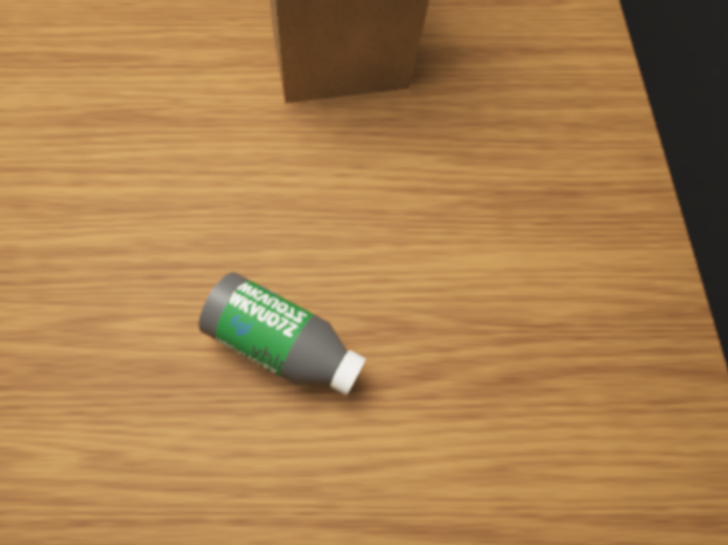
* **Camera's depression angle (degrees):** 65
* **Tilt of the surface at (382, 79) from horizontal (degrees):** 90
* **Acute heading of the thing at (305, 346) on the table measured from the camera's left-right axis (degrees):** 27
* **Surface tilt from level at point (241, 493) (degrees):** 0
